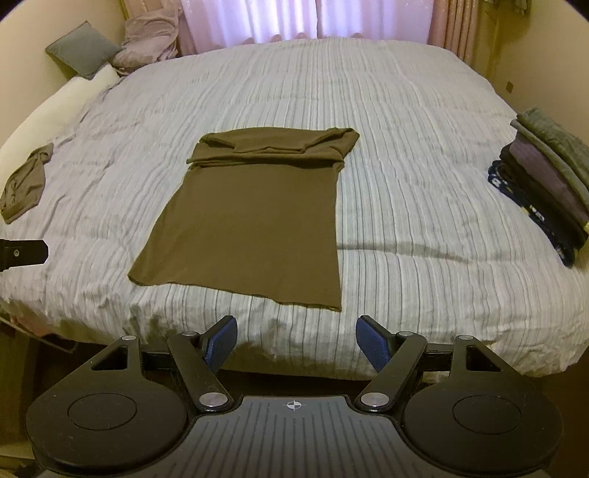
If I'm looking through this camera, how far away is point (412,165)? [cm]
53.4 cm
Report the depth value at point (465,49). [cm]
133.2 cm
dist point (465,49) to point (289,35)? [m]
1.341 m
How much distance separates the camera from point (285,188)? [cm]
51.2 cm
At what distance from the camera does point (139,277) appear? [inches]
16.7 in
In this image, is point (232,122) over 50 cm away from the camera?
yes
